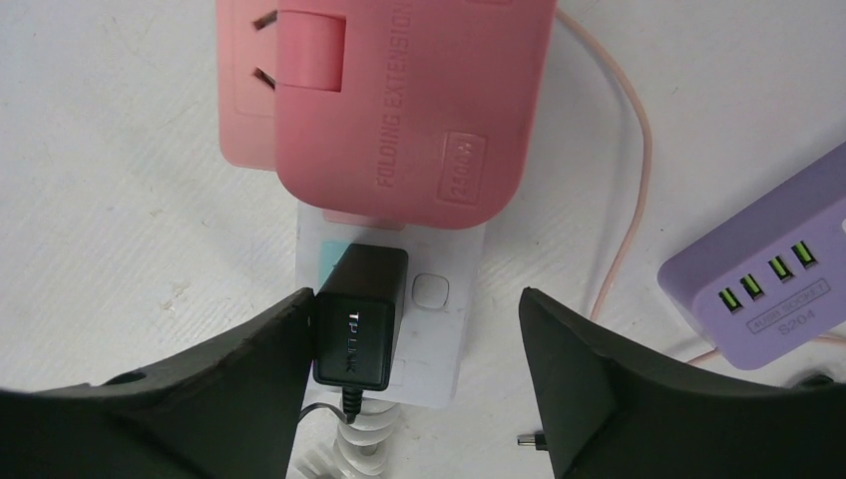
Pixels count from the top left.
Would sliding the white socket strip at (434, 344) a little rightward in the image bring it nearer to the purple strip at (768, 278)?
yes
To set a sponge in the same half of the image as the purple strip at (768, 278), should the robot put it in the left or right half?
right
